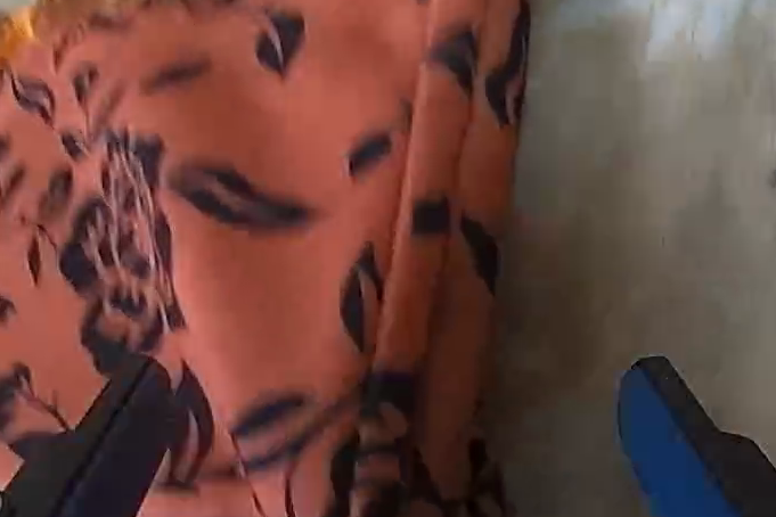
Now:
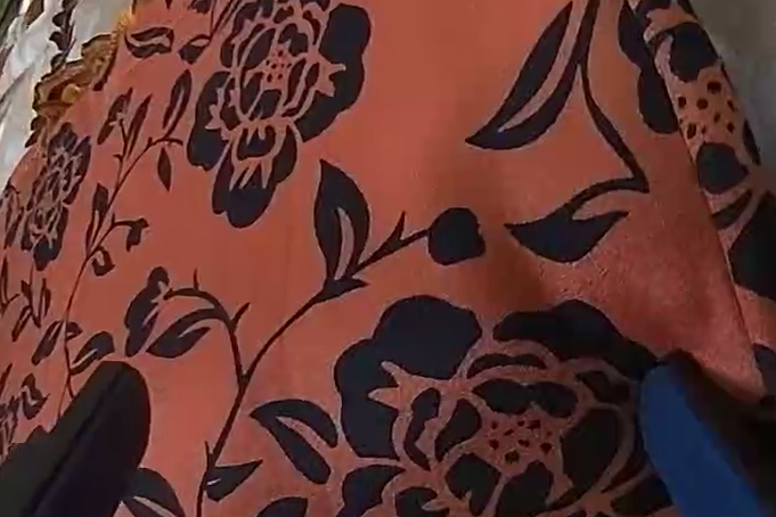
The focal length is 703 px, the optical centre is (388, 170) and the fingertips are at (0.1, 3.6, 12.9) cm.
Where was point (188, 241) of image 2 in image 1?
[53, 358]
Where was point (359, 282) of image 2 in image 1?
[197, 486]
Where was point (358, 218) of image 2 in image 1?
[193, 426]
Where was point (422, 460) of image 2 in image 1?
out of view
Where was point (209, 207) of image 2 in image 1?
[76, 336]
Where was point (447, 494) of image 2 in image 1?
out of view
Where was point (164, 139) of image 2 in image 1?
[38, 228]
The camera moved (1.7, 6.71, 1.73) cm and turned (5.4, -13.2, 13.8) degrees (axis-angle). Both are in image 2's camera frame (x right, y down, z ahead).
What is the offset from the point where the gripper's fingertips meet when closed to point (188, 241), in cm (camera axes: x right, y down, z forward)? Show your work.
Same point in image 1: (53, 358)
Lens distortion: too large to triangulate
Depth by eye ≈ 19.4 cm
Right of the camera ≈ -5.7 cm
Down from the camera ≈ 2.0 cm
From the fingertips = (right, down, depth) − fingertips = (-5.7, 2.0, 19.4) − (0.1, 3.6, 12.9) = (-5.8, -1.6, 6.5) cm
Between the fingers? no
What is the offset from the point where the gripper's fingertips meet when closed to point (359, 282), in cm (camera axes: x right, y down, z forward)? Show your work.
Same point in image 1: (197, 486)
Lens distortion: too large to triangulate
Depth by eye ≈ 14.0 cm
Right of the camera = (x − centre x) × depth / focal length = (359 − 388) × 14.0 / 703 = -0.6 cm
Down from the camera = (y − centre y) × depth / focal length = (282 − 170) × 14.0 / 703 = 2.2 cm
From the fingertips = (right, down, depth) − fingertips = (-0.6, 2.2, 14.0) − (0.1, 3.6, 12.9) = (-0.7, -1.4, 1.1) cm
Between the fingers? maybe
